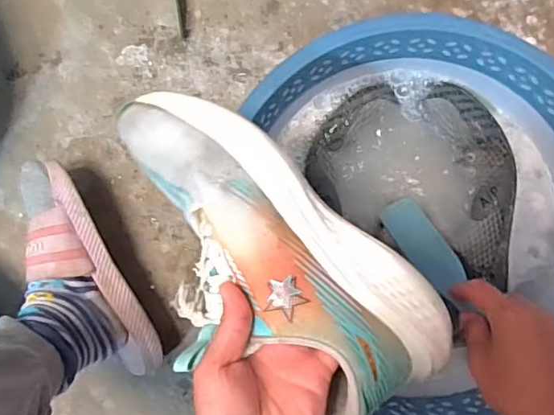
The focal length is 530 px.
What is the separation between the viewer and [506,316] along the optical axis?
0.37 m

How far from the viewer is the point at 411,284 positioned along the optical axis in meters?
0.33

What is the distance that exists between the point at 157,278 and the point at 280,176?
31.8 cm

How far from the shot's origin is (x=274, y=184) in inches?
13.15

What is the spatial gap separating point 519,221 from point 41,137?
53.0cm

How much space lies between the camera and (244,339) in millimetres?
315

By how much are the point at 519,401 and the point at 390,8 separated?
0.44 m

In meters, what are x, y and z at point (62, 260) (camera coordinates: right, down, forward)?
(-0.214, 0.051, 0.516)

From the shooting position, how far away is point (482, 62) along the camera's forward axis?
0.48 m

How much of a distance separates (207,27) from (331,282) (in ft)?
1.31

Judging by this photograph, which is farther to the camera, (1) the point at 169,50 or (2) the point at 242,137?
(1) the point at 169,50

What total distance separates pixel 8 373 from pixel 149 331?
6.50 inches

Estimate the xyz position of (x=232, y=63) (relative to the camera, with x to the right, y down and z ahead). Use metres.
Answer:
(-0.053, -0.169, 0.604)

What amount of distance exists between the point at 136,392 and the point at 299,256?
14.52 inches

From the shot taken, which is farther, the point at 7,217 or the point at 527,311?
the point at 7,217

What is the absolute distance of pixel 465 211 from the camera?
0.52 meters

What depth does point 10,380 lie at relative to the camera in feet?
1.25

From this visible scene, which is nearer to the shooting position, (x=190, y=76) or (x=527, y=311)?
(x=527, y=311)

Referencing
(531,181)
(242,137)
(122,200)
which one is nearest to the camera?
(242,137)

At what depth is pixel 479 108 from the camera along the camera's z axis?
0.51 m

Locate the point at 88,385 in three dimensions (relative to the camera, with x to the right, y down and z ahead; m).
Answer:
(-0.214, 0.200, 0.596)

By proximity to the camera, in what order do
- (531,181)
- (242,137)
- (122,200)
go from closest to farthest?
(242,137) → (531,181) → (122,200)

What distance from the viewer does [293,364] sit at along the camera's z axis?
0.32 m
